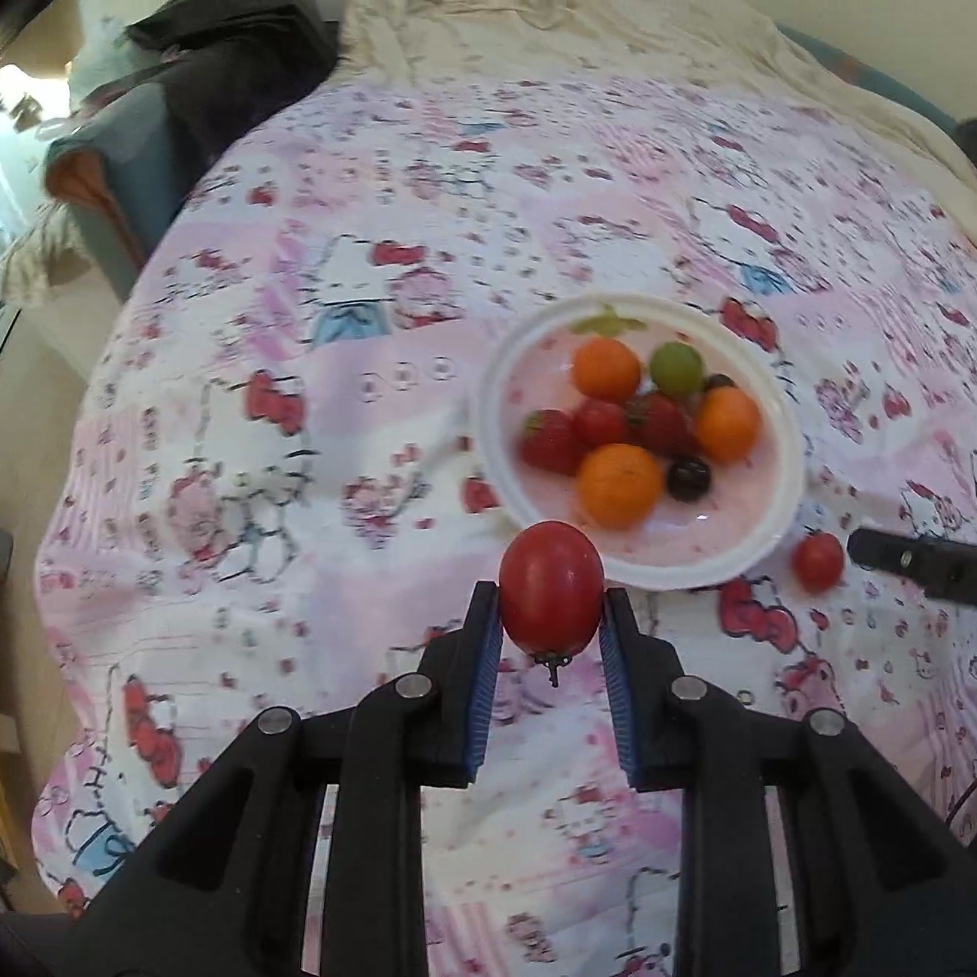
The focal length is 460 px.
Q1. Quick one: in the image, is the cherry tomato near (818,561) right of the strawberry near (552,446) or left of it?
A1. Right

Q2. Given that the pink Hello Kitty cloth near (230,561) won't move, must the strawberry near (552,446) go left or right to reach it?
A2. Left

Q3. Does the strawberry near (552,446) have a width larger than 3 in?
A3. No

